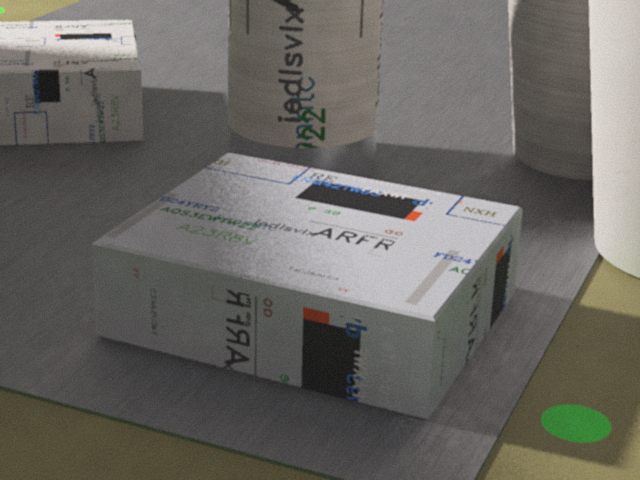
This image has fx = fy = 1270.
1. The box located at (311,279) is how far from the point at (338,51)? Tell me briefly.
My estimate is 132 mm.
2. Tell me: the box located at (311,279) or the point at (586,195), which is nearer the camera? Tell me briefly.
The box located at (311,279), I think.
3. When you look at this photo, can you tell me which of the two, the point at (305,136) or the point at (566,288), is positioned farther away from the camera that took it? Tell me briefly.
The point at (305,136) is further away.
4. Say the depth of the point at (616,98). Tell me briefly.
Depth: 363 mm.
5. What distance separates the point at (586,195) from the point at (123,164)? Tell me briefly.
It's about 163 mm.
